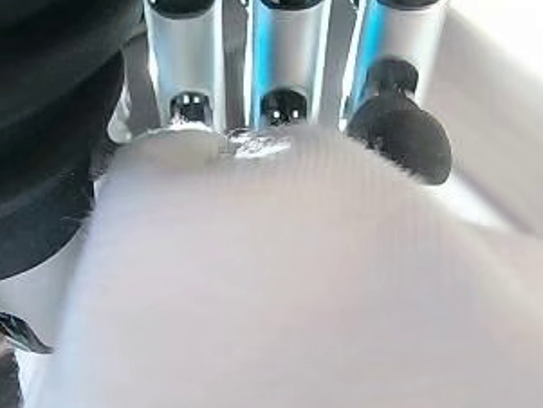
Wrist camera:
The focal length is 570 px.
[INFO] viewer distance to point x=224, y=226: 7.9 centimetres.
[INFO] range to point x=44, y=222: 6.6 centimetres.
[INFO] true distance point x=224, y=226 to point x=302, y=163: 2.3 centimetres.
